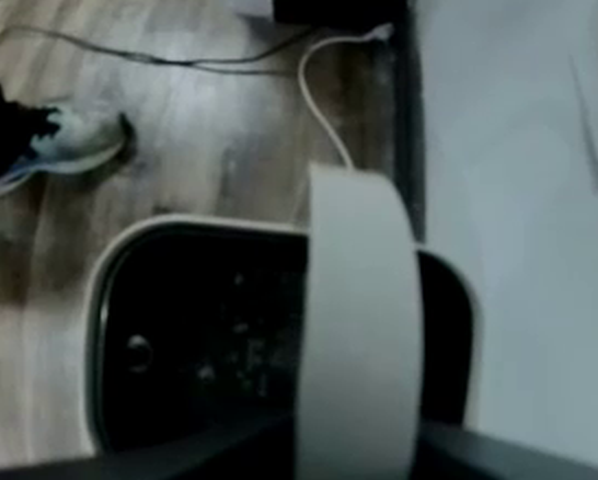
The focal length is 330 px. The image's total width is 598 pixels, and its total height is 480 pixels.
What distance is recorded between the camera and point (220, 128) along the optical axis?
0.465m

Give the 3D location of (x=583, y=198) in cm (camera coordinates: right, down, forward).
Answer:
(13.3, -2.1, 12.2)

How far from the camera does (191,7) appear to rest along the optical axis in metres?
0.511

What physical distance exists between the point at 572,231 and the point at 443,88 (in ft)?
0.802

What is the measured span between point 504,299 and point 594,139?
0.361 feet

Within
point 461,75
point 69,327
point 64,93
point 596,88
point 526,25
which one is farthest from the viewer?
point 64,93

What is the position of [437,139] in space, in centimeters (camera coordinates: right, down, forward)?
(14.8, -11.0, 33.1)

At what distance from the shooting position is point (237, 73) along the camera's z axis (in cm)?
48.3

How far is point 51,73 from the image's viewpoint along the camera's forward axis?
0.491m

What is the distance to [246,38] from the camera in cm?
49.6

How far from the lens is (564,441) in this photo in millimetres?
111

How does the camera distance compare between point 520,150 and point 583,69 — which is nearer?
point 583,69

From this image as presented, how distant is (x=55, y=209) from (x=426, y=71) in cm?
55.4

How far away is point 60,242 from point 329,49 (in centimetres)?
50.5

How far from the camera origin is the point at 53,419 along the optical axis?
39.0cm

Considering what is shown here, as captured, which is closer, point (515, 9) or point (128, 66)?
point (515, 9)

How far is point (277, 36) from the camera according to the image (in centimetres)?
49.6
